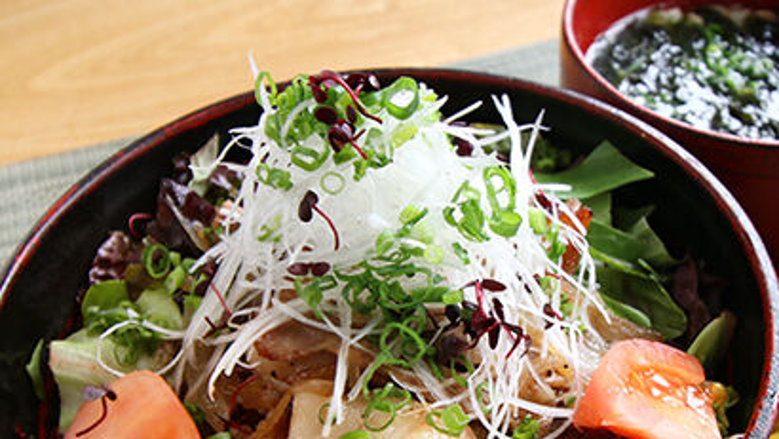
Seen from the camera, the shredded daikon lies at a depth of 14.2 inches.
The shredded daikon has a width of 4.1 inches.
